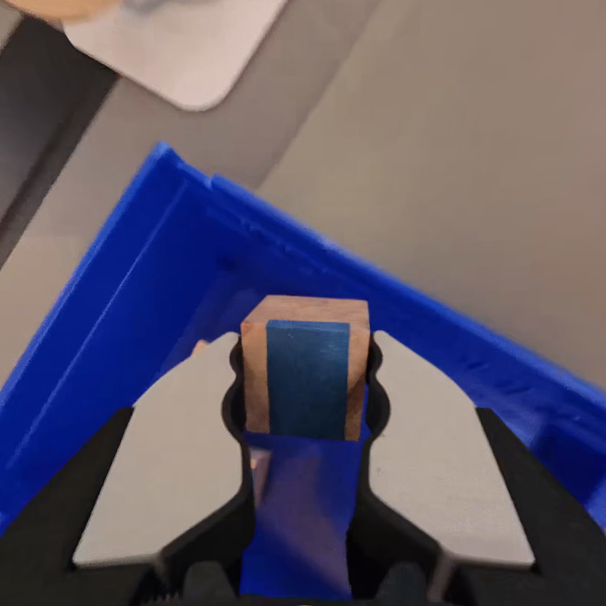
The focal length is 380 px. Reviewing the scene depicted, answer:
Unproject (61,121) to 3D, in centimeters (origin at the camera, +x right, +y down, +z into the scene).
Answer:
(-20.1, -14.5, 35.5)

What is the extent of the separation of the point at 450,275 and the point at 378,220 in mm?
65

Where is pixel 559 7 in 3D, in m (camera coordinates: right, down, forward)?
(0.179, -0.198, 0.300)

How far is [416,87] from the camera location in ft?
1.004

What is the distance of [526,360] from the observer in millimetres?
156

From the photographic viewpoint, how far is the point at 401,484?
68mm

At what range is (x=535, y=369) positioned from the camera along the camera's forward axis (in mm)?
157

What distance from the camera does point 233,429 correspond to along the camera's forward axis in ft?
0.296

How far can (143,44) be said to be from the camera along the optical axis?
1.152 feet

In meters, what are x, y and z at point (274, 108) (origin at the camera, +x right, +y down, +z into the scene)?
(-0.021, -0.142, 0.323)

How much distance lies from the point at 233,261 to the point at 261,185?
2.49 inches

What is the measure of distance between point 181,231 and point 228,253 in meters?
0.050

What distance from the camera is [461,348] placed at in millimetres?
188

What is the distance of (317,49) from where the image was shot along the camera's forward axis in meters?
0.327

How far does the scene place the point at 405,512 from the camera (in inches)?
2.44
